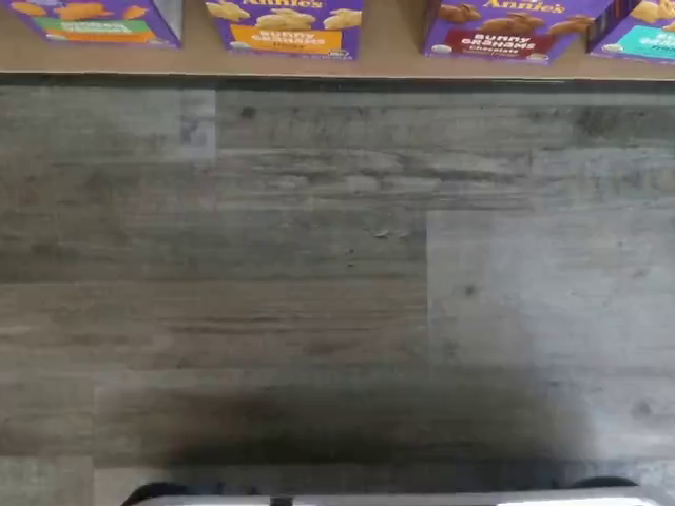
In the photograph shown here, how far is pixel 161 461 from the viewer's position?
2.433 ft

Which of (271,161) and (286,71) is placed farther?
(271,161)

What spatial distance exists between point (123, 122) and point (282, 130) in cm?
18.4

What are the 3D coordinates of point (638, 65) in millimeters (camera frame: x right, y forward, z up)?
(318, 698, 216)

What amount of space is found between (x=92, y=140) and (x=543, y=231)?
54.1 centimetres

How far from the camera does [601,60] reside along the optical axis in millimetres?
694

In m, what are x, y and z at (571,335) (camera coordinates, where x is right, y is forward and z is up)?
(0.266, 0.757, -0.084)

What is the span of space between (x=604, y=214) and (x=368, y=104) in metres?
0.310

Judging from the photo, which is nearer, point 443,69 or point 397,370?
point 443,69

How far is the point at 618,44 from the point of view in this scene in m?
0.661

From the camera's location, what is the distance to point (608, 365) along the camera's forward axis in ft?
2.487

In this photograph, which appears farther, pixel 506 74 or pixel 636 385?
pixel 636 385

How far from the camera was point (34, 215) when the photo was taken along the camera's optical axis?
2.433ft

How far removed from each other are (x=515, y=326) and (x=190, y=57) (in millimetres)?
475

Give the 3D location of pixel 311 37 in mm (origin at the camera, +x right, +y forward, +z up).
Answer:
(-34, 615, 219)

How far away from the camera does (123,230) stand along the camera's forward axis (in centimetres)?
74.4

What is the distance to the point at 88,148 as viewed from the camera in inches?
29.31

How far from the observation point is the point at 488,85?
760 mm

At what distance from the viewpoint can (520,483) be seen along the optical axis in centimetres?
75.3

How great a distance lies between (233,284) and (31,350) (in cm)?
24.4

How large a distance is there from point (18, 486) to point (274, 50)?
571mm
